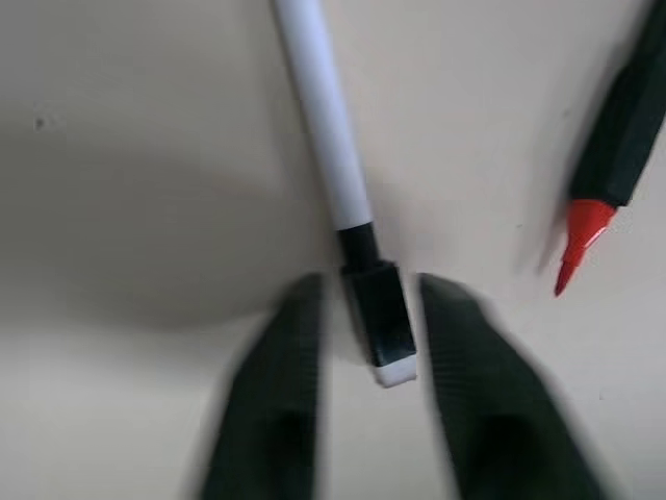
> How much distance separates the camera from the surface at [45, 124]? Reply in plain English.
Close to 3.0 inches.
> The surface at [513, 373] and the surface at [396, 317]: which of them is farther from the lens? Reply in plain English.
My answer is the surface at [396, 317].
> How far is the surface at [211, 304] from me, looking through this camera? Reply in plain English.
About 3.6 inches from the camera.
